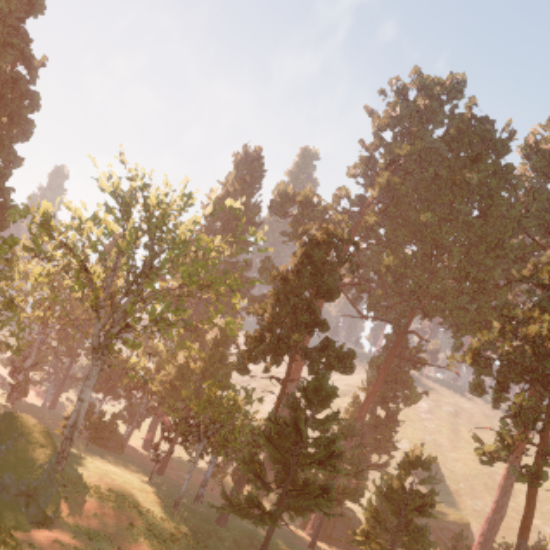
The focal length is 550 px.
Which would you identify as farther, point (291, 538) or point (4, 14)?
point (291, 538)

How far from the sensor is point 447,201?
200 ft

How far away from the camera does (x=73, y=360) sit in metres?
63.5

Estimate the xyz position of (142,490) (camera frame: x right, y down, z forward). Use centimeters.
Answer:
(-975, 1579, 3832)

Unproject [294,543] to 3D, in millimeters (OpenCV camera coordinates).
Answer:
(1466, 22358, 44624)

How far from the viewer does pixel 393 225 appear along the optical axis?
60759 millimetres

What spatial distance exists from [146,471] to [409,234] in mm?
36492

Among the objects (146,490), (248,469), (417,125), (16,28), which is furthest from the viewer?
(417,125)

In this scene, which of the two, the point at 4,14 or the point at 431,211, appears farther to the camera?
the point at 431,211

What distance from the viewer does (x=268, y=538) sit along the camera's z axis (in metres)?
34.0

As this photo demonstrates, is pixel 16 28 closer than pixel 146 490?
No

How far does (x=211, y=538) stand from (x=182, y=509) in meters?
3.18

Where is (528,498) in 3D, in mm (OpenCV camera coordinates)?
(17413, 15858, 40057)

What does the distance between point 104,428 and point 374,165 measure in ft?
142

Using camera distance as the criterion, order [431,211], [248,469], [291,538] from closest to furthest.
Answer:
[248,469], [291,538], [431,211]

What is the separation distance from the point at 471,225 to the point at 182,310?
115 feet

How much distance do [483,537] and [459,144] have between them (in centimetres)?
4064

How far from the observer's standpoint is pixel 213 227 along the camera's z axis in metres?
71.2

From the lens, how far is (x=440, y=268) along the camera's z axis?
59.7 metres

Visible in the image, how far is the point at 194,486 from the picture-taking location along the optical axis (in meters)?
52.8

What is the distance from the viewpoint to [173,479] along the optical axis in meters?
50.9

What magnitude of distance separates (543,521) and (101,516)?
216ft

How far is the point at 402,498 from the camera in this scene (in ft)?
137
